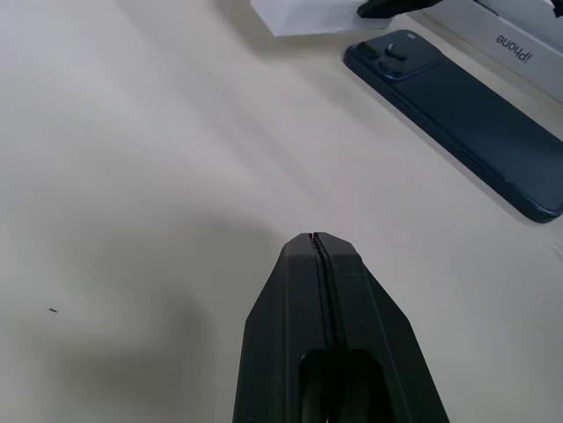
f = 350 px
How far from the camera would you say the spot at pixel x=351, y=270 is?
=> 71 mm.
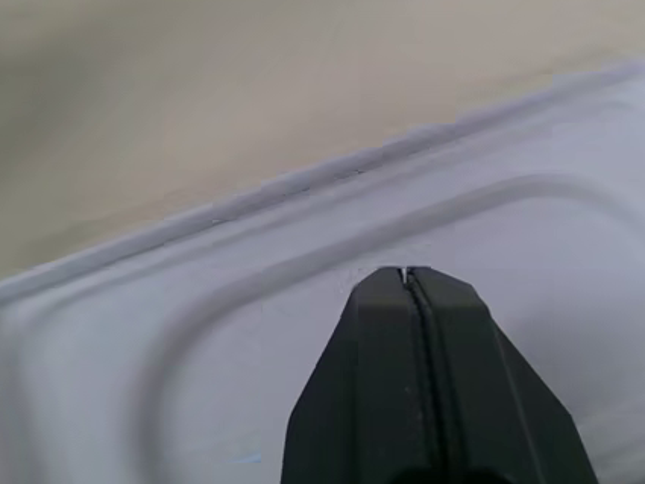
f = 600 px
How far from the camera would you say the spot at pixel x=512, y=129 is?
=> 155 mm.
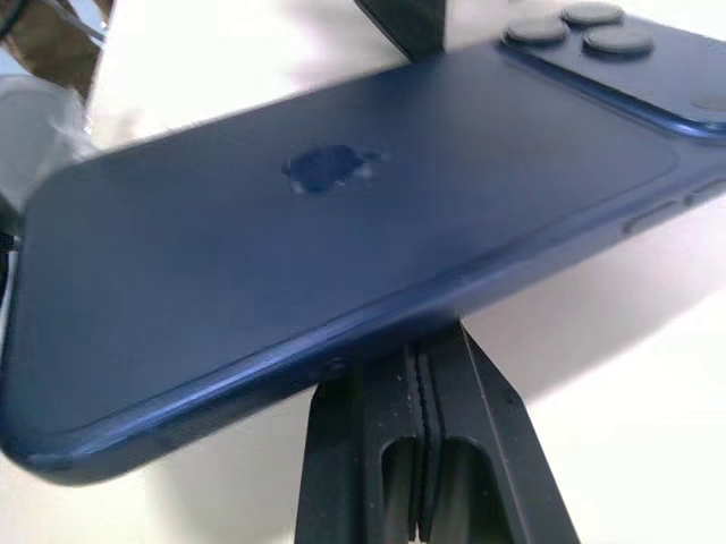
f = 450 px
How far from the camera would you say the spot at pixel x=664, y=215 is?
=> 78 mm.
